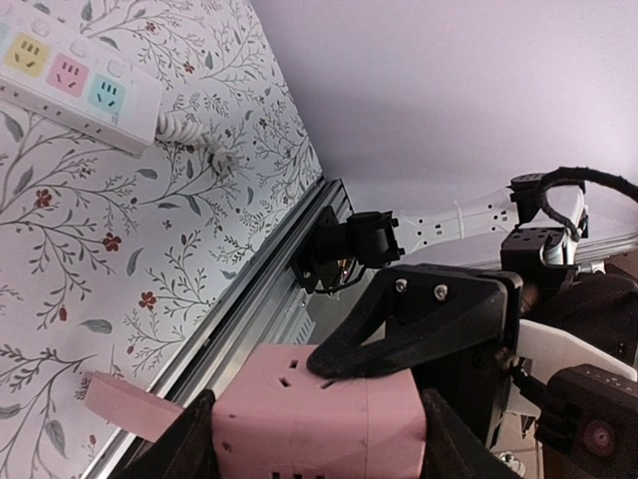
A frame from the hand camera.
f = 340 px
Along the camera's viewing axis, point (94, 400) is 19.4 centimetres out.
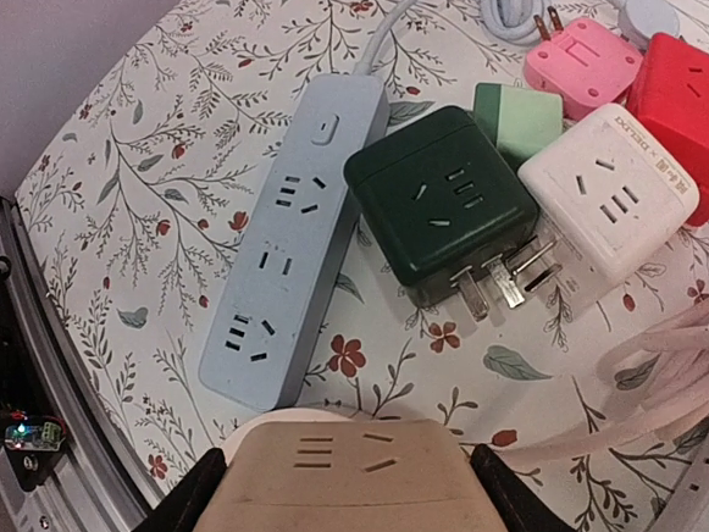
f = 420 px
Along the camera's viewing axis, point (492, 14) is 21.6 centimetres out.
